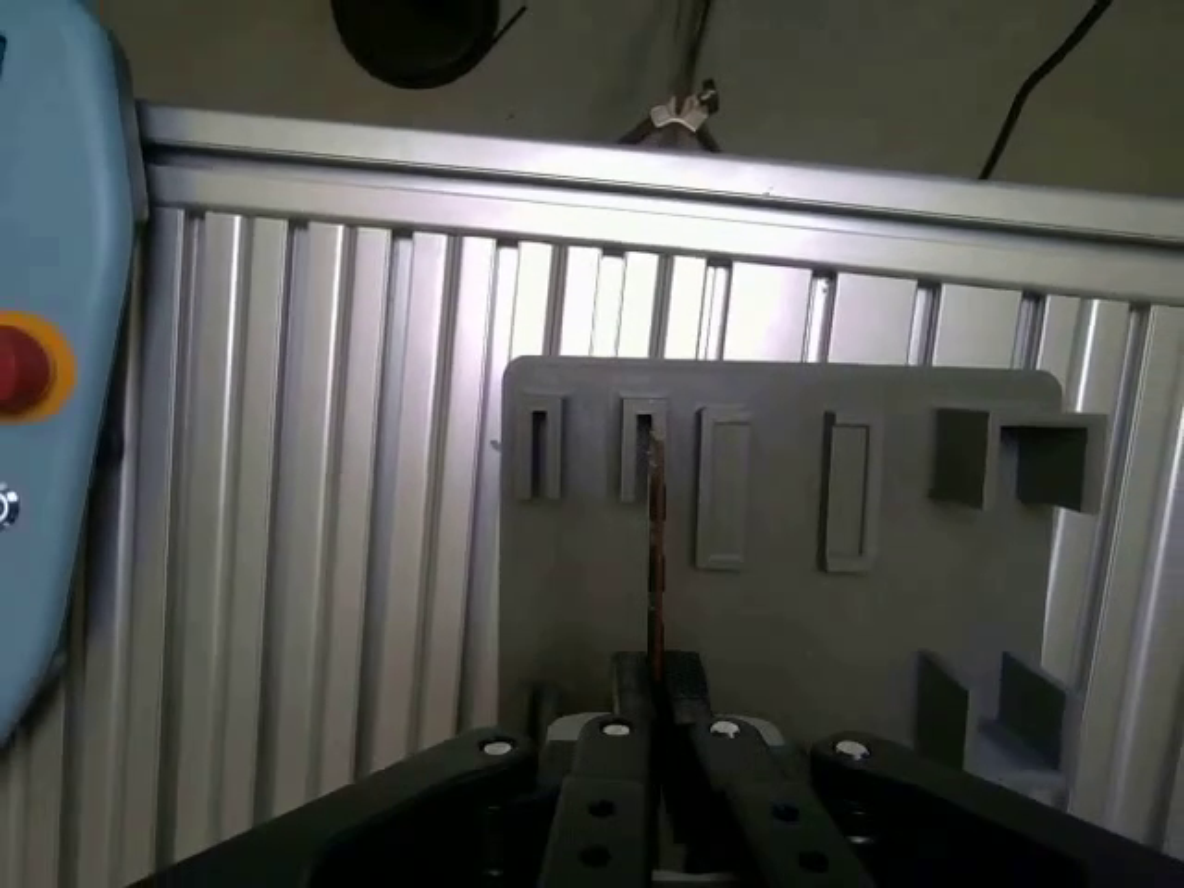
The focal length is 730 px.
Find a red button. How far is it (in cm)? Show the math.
Pixel: (26, 369)
Opposite edges: (25, 332), (25, 409)
Apparent size = 409 - 332 = 77 px
Real size ~ 2.6 cm
Distance = focal length * real size / apparent size = 730 * 2.6 / 77 = 24.6 cm
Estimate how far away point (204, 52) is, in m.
1.087
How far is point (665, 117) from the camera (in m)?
0.814
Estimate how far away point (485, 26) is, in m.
1.034
